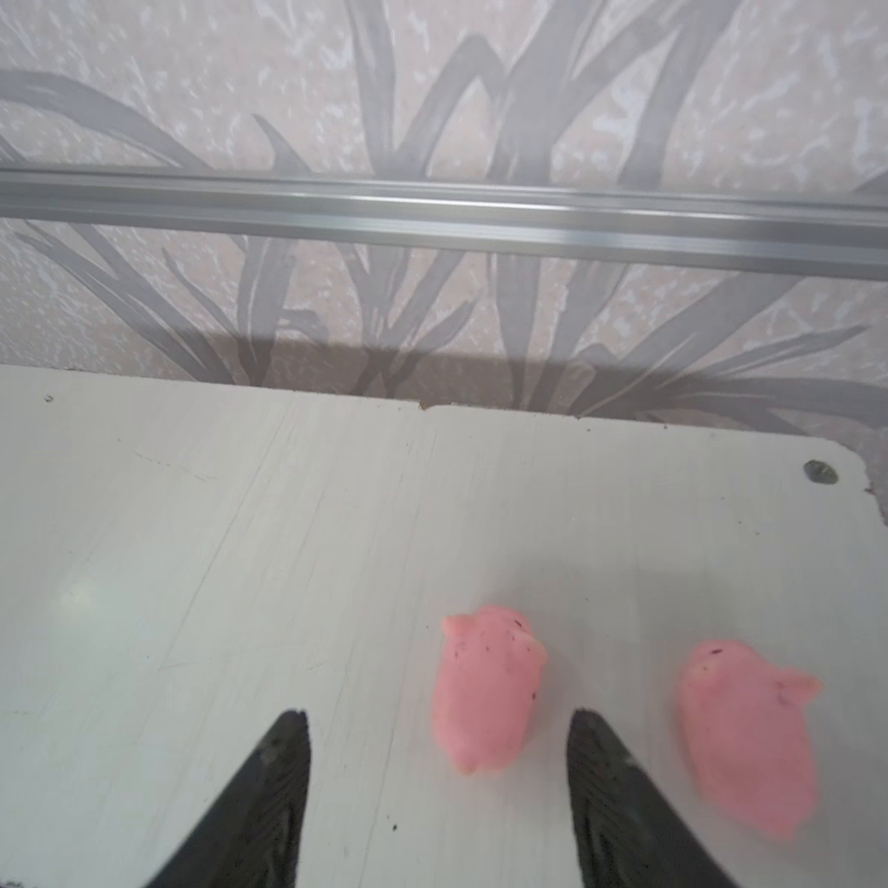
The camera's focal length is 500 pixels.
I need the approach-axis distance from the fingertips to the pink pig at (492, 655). It's 4.7 cm.
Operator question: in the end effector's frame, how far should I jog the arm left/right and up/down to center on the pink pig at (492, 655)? The gripper should go 1.7 cm to the right and 3.2 cm down.
